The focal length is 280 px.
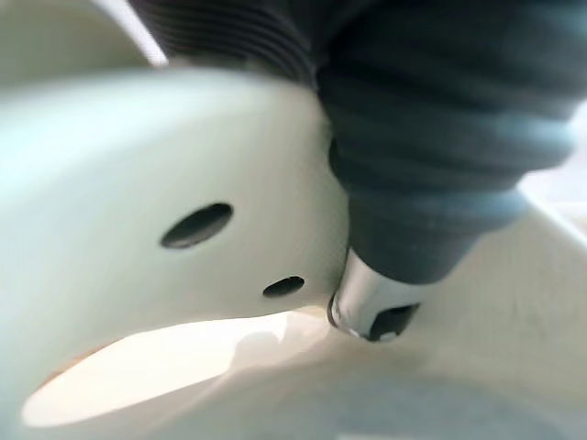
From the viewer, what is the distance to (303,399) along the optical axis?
0.246ft

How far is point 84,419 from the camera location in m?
0.07

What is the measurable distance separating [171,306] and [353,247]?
0.06 meters

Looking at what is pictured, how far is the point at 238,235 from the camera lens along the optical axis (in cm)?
6.5

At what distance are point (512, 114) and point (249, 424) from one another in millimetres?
85

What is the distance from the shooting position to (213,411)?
0.08 meters

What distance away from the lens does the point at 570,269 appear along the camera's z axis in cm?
5.5

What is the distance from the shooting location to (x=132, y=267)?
2.59 inches

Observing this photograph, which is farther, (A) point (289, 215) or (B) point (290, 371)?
(B) point (290, 371)

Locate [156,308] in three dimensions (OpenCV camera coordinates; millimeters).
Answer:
(-44, 24, 82)

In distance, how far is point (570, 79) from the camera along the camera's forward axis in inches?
1.47

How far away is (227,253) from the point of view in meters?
0.07

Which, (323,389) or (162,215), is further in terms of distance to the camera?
(323,389)

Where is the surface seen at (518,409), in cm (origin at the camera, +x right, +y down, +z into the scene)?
(4.9, 4.2, 6.4)

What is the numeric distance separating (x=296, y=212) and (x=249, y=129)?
0.82 inches

